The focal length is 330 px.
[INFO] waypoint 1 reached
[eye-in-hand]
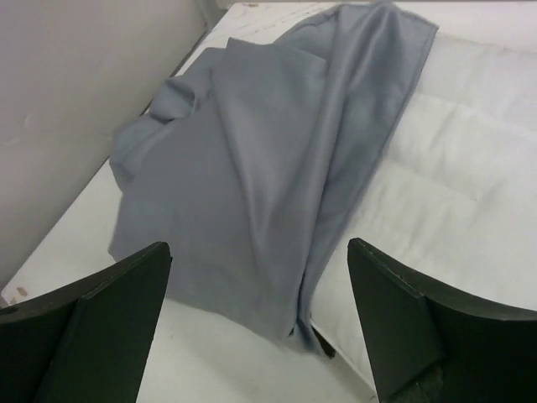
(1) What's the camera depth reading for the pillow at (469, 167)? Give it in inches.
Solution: 10.6
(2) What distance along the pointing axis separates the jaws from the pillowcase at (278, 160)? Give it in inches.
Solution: 5.8
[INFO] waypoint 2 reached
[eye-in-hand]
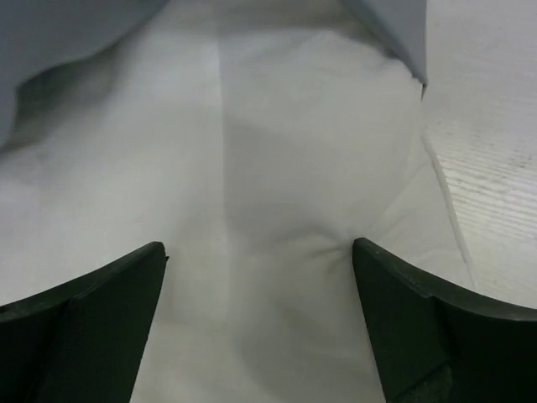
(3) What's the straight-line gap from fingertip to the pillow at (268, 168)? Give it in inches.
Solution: 1.5
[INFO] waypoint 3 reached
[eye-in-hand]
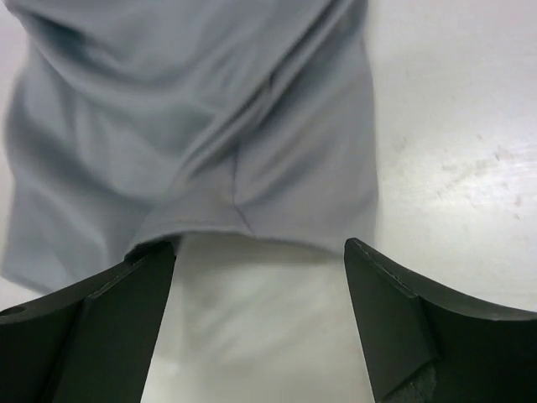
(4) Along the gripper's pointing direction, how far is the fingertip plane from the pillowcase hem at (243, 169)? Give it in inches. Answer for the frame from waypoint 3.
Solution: 4.0
